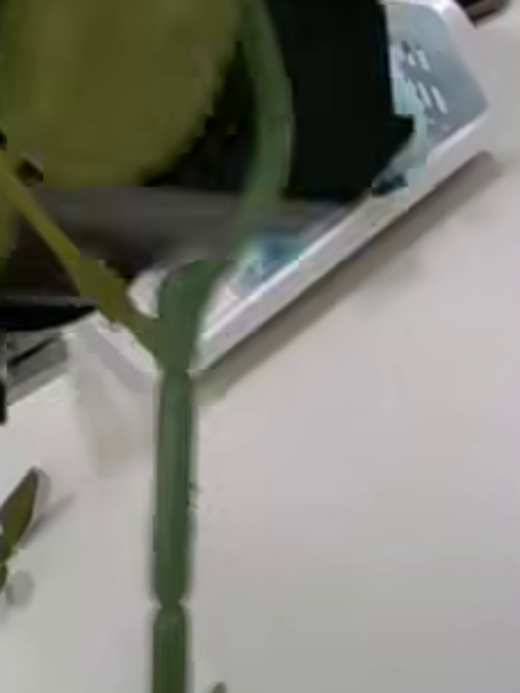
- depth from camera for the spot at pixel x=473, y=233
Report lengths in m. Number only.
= 0.67
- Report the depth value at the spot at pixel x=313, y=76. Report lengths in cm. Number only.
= 15
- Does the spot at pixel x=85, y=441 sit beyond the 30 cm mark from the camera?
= yep
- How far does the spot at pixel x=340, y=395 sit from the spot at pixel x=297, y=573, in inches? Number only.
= 6
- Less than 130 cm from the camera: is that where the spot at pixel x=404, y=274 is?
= yep
